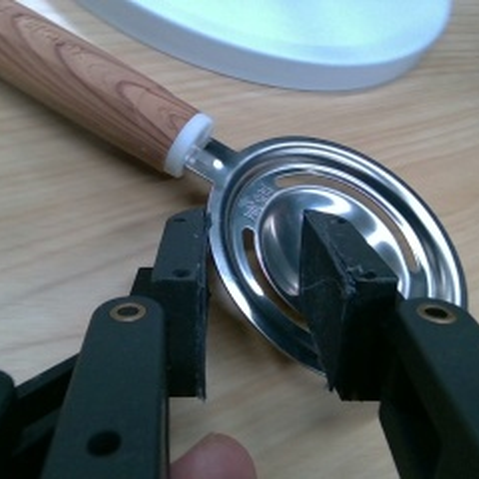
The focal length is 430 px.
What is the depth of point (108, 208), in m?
0.115
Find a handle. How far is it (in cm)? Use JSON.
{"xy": [30, 52], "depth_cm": 11.3}
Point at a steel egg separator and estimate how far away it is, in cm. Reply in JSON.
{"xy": [292, 174], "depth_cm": 11.2}
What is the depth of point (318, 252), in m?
0.088
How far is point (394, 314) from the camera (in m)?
0.072
